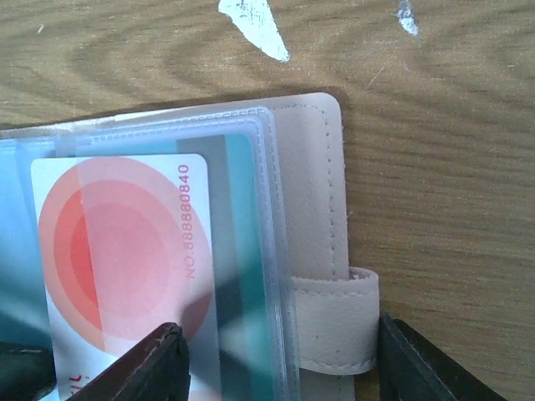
- Give the 3D coordinates of the red-marked card relative to the camera origin, in centimeters, with the axis convention x right, y down, z forward.
= (-3.9, 1.0, 10.0)
